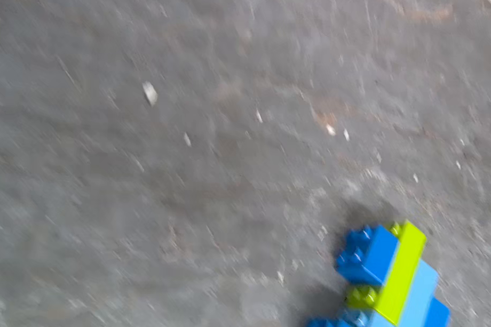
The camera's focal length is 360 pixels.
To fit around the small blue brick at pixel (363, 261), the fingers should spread 3.2 centimeters.
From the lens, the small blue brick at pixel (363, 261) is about 22.2 centimeters away.
